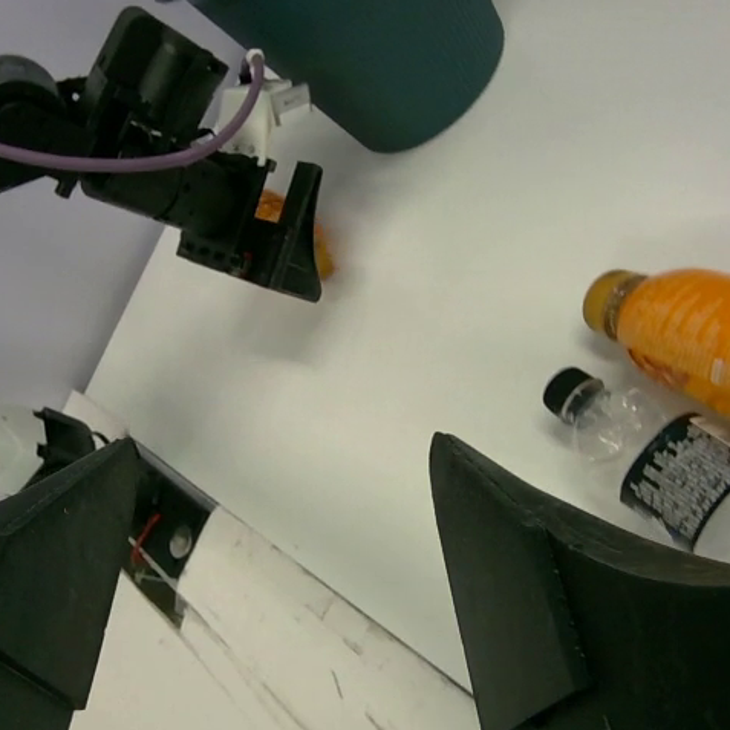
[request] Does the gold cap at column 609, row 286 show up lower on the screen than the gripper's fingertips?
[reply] no
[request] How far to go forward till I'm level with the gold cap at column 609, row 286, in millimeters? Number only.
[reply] 172
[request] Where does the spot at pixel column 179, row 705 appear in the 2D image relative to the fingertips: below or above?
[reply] below
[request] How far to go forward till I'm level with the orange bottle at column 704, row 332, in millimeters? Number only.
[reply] 105
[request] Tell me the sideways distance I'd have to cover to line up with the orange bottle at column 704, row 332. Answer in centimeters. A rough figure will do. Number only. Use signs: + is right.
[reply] 19
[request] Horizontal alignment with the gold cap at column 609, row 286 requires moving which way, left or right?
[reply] right
